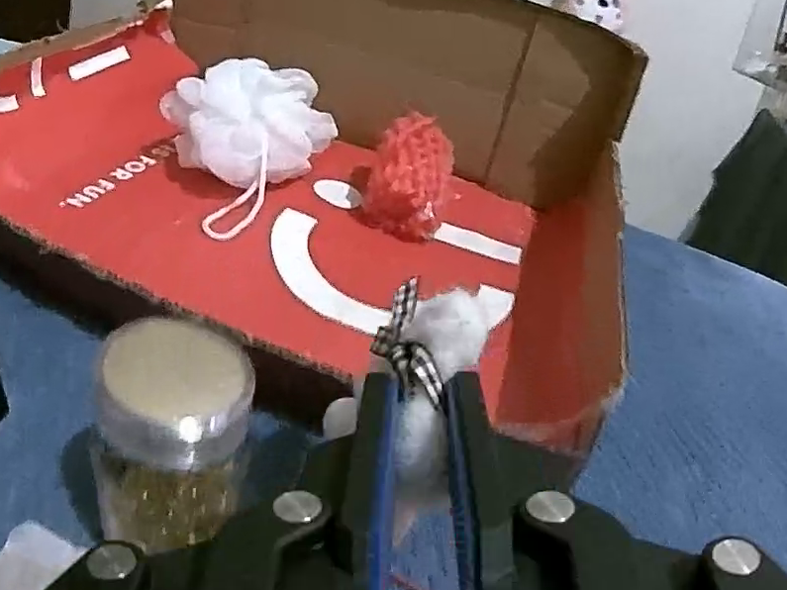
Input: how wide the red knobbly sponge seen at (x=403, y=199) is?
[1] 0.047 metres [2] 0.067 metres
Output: 1
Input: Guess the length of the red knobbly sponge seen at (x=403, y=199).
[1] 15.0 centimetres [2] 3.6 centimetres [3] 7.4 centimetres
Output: 3
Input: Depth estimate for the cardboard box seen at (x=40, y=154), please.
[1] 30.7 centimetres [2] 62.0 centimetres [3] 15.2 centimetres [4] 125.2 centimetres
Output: 1
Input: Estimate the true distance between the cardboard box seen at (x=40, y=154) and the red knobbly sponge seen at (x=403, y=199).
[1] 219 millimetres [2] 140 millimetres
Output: 1
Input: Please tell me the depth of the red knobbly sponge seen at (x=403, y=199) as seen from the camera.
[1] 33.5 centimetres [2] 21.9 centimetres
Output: 1
